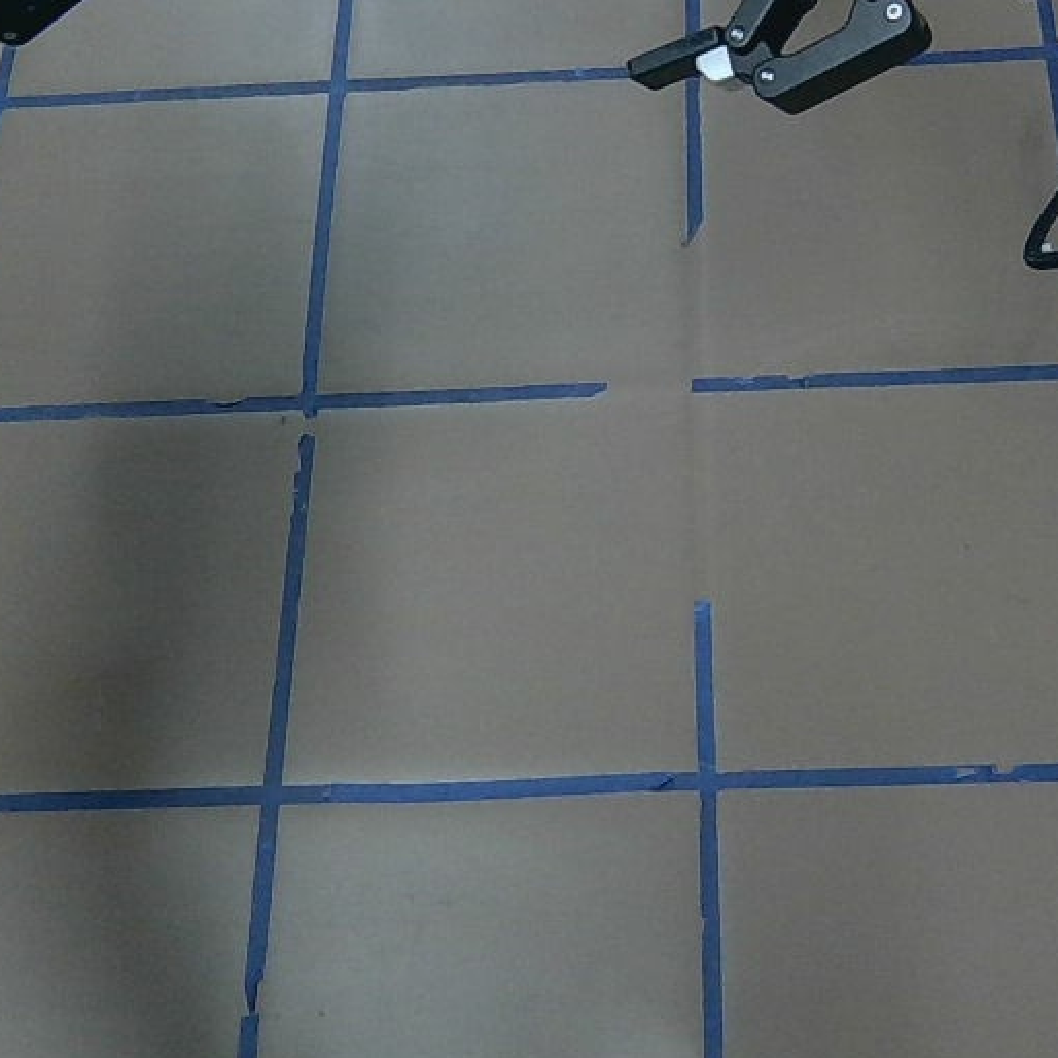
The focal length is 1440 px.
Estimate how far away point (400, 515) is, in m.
0.860
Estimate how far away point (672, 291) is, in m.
0.911
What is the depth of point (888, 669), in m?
0.805
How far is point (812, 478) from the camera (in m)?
0.857
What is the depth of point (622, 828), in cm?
77.6
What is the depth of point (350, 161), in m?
0.970
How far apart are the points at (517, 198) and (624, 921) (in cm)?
45.7
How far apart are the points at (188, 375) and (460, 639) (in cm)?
25.1
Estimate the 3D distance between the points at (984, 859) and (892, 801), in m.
0.056
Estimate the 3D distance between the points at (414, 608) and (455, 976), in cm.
20.2
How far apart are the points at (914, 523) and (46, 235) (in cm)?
59.6
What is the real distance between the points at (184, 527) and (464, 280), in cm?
23.0
